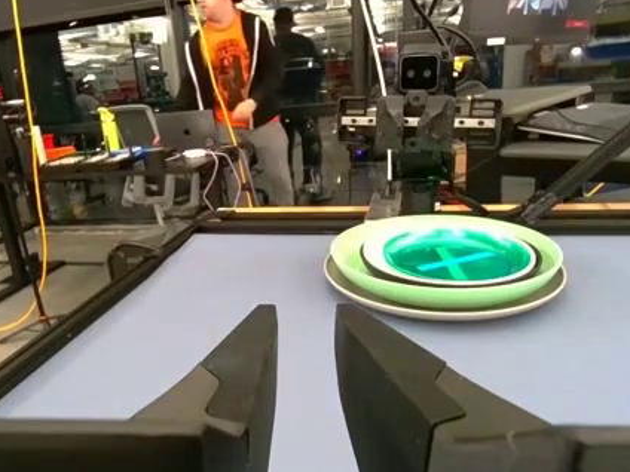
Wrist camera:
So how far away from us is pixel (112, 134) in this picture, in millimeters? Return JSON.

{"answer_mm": 2760}

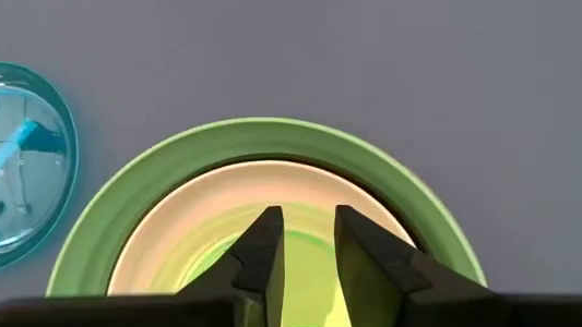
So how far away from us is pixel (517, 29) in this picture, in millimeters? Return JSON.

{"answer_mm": 246}

